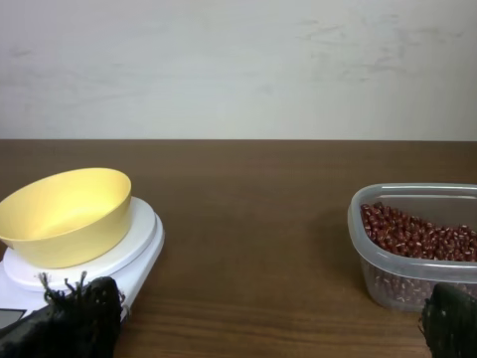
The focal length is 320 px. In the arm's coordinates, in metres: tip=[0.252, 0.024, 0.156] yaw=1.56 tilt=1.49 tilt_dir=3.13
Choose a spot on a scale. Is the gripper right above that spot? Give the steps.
Scale: at (4, 297)
Going straight down, the gripper lands: below the picture
Gap right in the picture ≈ -0.248 m
Gap up in the picture ≈ 0.127 m
Picture right, in the arm's axes = (cos(yaw), sin(yaw)) = (cos(1.56), sin(1.56)) = (0.011, 1.000)
Picture up, in the arm's axes = (-sin(yaw), cos(yaw)) = (-1.000, 0.011)
Move = gap right * picture right + gap up * picture up = -0.248 * (0.011, 1.000) + 0.127 * (-1.000, 0.011) = (-0.130, -0.247) m
Goal = tip + move = (0.252, 0.024) + (-0.130, -0.247) = (0.122, -0.223) m
Length of the move = sqrt((-0.130)^2 + (-0.247)^2) = 0.279 m
Lined up (within 0.02 m)? 0.279 >= 0.02, so no
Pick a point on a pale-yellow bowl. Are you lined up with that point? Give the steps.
Pale-yellow bowl: at (59, 220)
Going straight down, the gripper lands: below the picture
Gap right in the picture ≈ -0.239 m
Gap up in the picture ≈ 0.209 m
Picture right, in the arm's axes = (cos(yaw), sin(yaw)) = (cos(1.56), sin(1.56)) = (0.011, 1.000)
Picture up, in the arm's axes = (-sin(yaw), cos(yaw)) = (-1.000, 0.011)
Move = gap right * picture right + gap up * picture up = -0.239 * (0.011, 1.000) + 0.209 * (-1.000, 0.011) = (-0.212, -0.237) m
Goal = tip + move = (0.252, 0.024) + (-0.212, -0.237) = (0.040, -0.213) m
Length of the move = sqrt((-0.212)^2 + (-0.237)^2) = 0.318 m
Lined up (within 0.02 m)? 0.318 >= 0.02, so no
